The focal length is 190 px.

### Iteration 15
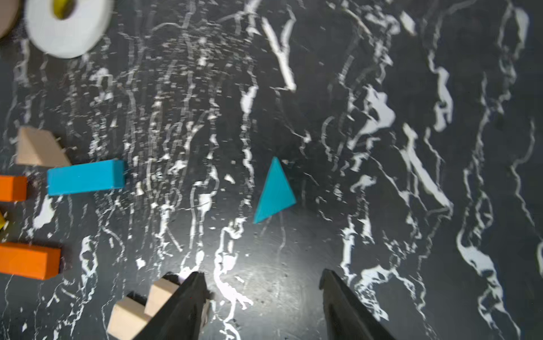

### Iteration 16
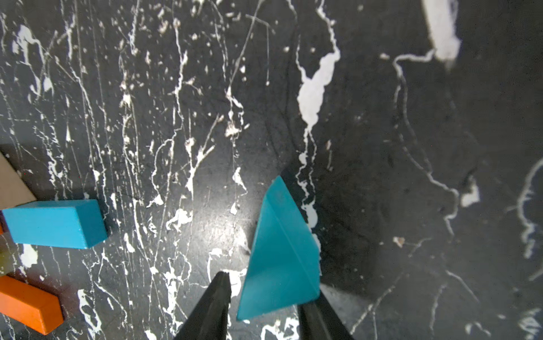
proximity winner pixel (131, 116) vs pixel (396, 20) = Pixel (396, 20)
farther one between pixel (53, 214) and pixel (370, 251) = Pixel (53, 214)
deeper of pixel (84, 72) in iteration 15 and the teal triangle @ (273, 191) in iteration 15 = Pixel (84, 72) in iteration 15
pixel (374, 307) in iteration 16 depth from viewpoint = 0.095 metres
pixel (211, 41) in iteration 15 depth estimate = 0.213 metres
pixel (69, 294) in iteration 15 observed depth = 0.226 metres
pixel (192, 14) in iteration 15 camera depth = 0.219 metres
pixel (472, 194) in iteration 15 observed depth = 0.161 metres
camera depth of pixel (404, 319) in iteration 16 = 0.092 metres
